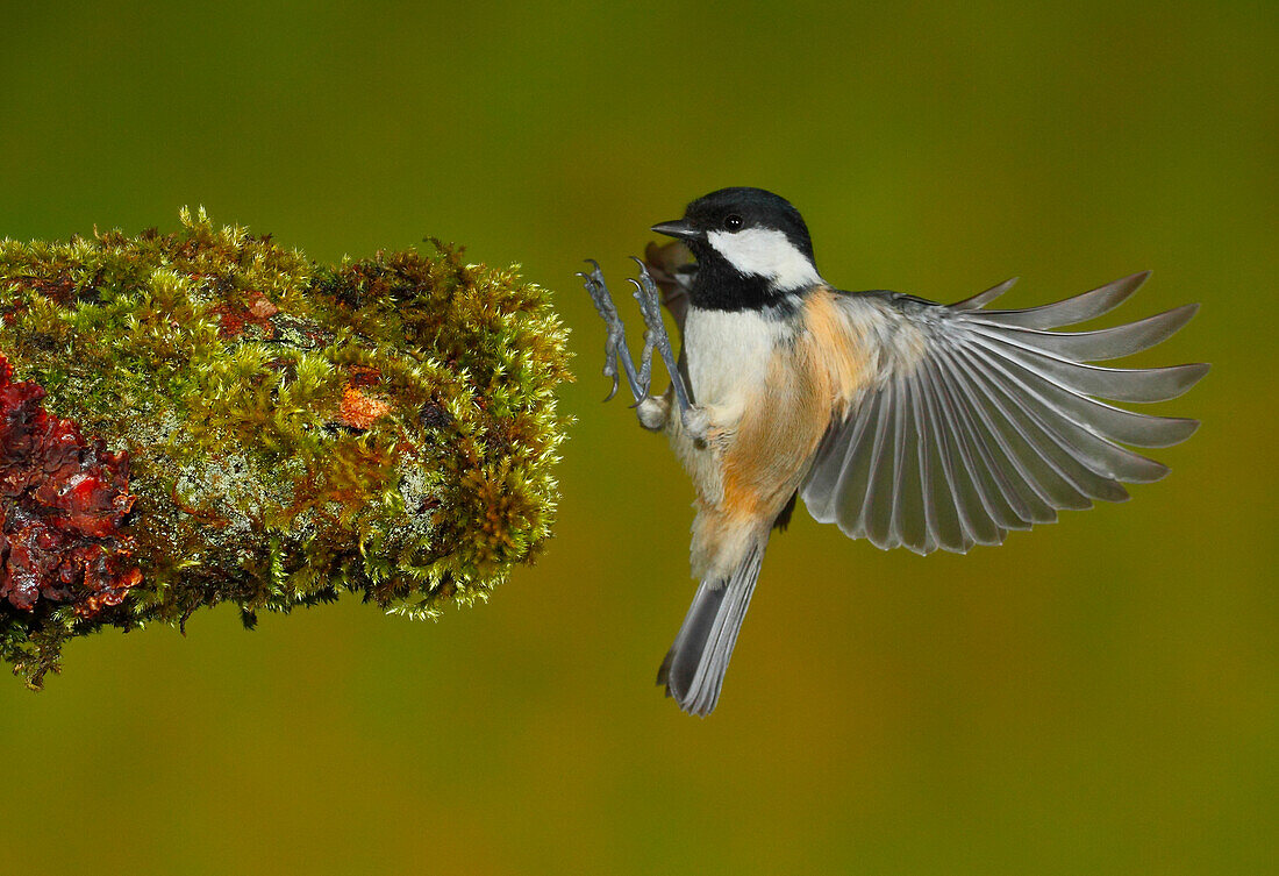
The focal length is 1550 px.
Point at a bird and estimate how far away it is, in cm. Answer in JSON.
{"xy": [871, 407], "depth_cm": 24.3}
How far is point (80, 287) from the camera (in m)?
0.192
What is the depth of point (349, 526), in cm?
18.8
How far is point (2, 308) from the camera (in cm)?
18.9
